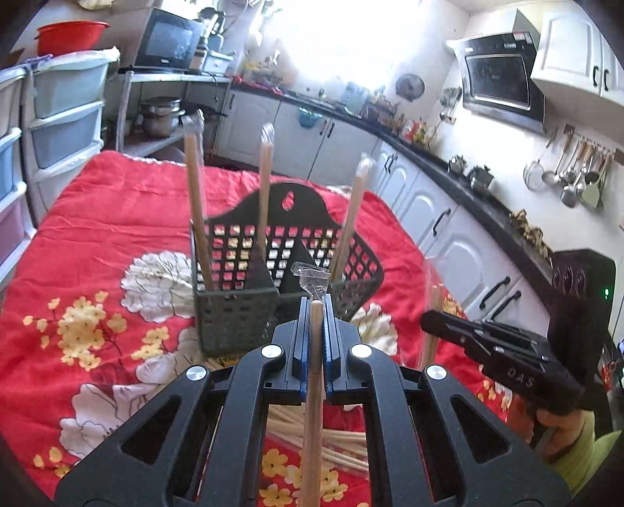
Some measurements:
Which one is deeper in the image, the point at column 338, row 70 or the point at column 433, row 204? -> point at column 338, row 70
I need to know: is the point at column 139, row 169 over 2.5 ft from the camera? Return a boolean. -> False
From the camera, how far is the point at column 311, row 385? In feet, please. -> 0.3
